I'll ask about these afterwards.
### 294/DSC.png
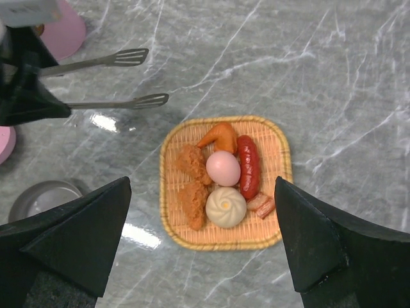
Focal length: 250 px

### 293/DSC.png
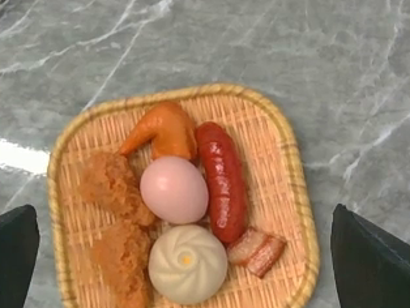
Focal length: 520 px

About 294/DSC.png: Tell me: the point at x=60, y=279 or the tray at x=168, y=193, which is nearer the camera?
It's the point at x=60, y=279.

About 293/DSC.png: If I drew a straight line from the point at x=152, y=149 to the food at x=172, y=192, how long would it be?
I get 5.2cm.

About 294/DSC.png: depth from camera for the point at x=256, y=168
Maybe 36.9cm.

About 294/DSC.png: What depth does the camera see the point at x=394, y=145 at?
Somewhere near 38.9cm.

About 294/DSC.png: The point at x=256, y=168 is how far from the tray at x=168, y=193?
Just about 13.9cm.

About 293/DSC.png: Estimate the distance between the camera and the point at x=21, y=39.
Looks like 45.5cm.

